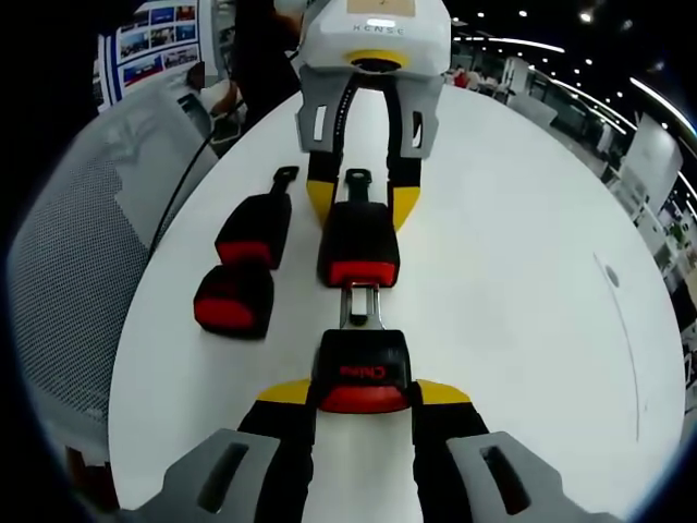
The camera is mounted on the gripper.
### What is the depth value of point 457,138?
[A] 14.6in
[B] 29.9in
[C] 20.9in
A

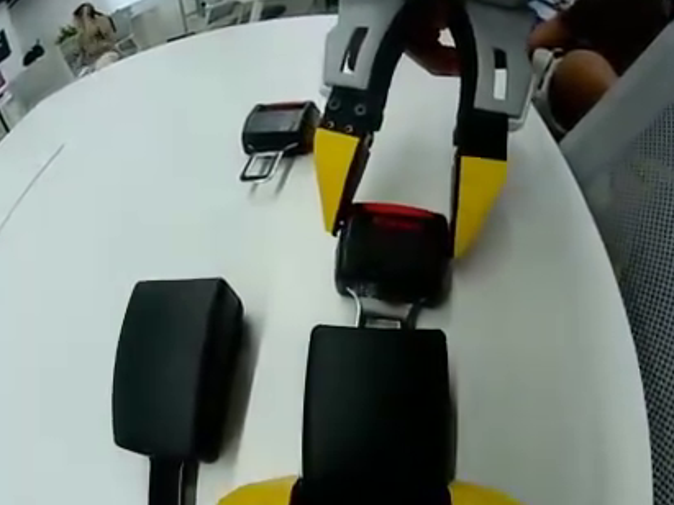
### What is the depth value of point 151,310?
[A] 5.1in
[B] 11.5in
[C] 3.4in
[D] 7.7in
A

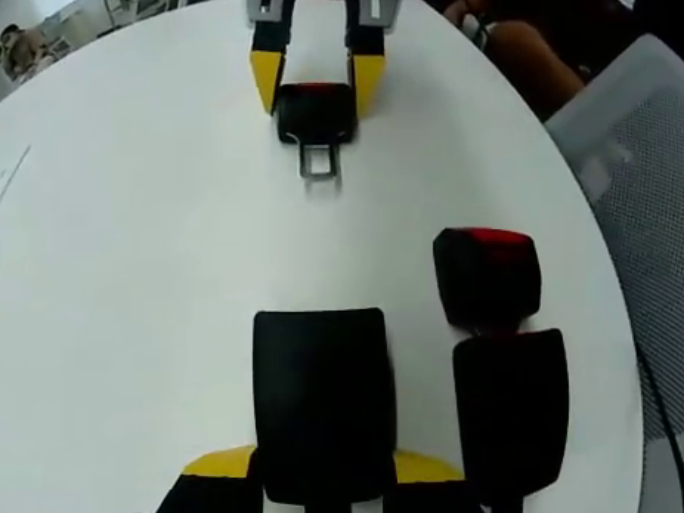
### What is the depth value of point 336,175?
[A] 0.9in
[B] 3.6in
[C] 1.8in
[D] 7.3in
D

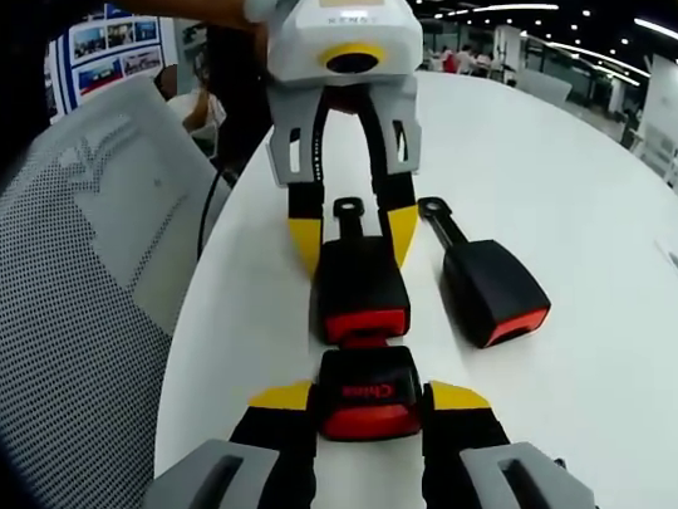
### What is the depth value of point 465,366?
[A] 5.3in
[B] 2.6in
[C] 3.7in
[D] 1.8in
A

